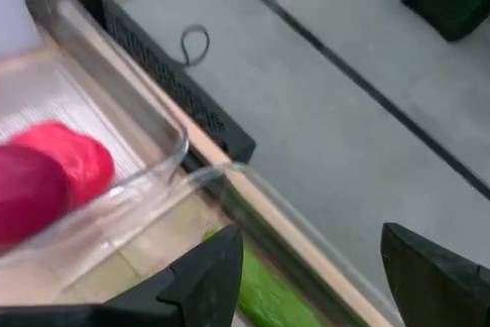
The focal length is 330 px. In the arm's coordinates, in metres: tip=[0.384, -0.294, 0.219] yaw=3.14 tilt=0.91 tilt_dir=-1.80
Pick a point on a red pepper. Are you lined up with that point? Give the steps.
Red pepper: pixel (12, 183)
Where the gripper would land if lowered straight down: (227, 319)
Offset right in the image ~ -0.139 m
Offset up in the image ~ 0.051 m
Image right, in the arm's axes = (cos(yaw), sin(yaw)) = (cos(3.14), sin(3.14)) = (-1.000, 0.002)
Image up, in the arm's axes = (-sin(yaw), cos(yaw)) = (-0.002, -1.000)
Move = offset right * image right + offset up * image up = -0.139 * (-1.000, 0.002) + 0.051 * (-0.002, -1.000) = (0.139, -0.051) m
Goal = tip + move = (0.384, -0.294) + (0.139, -0.051) = (0.523, -0.345) m
Length of the move = sqrt(0.139**2 + (-0.051)**2) = 0.148 m
Lined up (within 0.02 m)? 0.148 >= 0.02, so no
